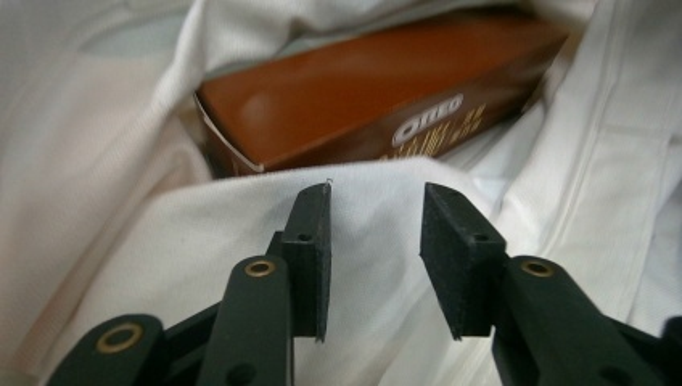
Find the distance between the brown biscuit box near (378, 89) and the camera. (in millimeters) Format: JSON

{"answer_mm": 131}

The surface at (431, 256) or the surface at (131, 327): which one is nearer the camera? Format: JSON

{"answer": "surface at (131, 327)"}

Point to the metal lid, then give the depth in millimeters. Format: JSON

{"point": null, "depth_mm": null}

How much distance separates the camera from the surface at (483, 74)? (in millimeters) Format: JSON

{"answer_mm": 150}

